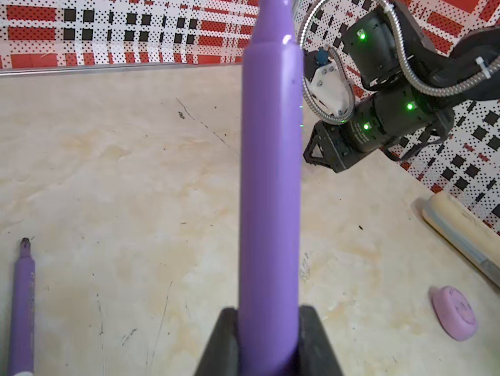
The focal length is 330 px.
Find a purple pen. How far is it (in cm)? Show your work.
Position in the image: (271, 96)
Edge pixels: (241, 183), (299, 184)
Apparent span = √((299 − 241)² + (184 − 183)²) = 58 px
Real span ≈ 1.2 cm
Distance = focal length × real span / apparent span = 330 × 1.2 / 58 = 6.8 cm
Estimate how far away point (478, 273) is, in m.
0.512
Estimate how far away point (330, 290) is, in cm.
39.2
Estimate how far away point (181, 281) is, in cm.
33.6
